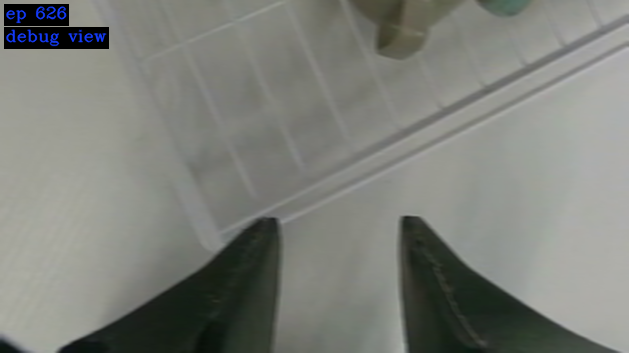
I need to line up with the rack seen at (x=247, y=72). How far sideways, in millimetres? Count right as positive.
-50
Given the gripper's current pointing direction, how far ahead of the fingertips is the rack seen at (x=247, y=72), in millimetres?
169
